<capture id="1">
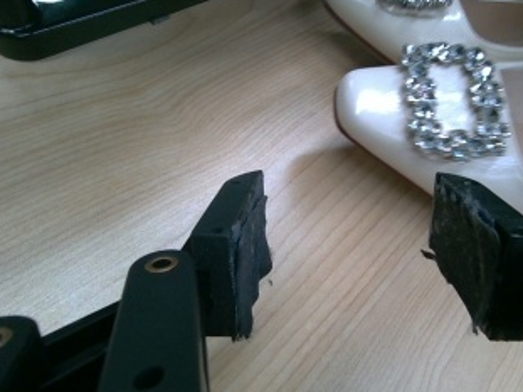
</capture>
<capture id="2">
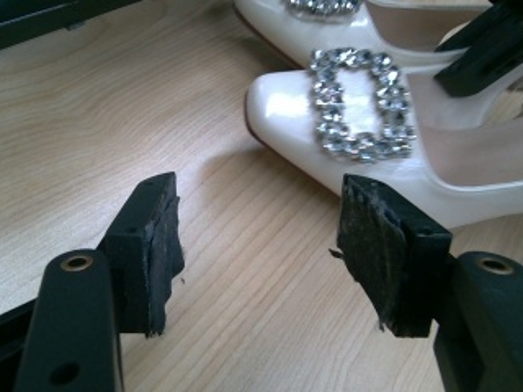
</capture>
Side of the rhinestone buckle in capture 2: right.
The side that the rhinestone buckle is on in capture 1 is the right.
